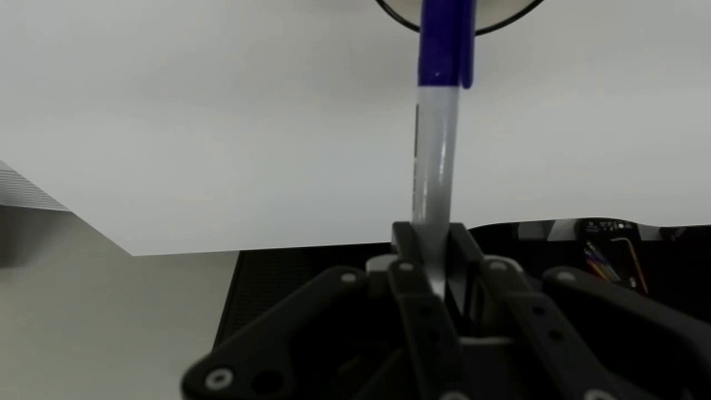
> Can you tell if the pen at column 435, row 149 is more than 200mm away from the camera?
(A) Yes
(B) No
B
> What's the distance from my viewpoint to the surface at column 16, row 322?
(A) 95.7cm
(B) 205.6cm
A
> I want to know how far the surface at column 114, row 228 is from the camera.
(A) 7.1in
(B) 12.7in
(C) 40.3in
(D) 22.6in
D
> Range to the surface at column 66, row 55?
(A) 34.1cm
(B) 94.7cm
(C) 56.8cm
A
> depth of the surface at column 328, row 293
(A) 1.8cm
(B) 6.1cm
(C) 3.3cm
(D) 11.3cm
D
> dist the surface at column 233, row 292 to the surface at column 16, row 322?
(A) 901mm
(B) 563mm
B
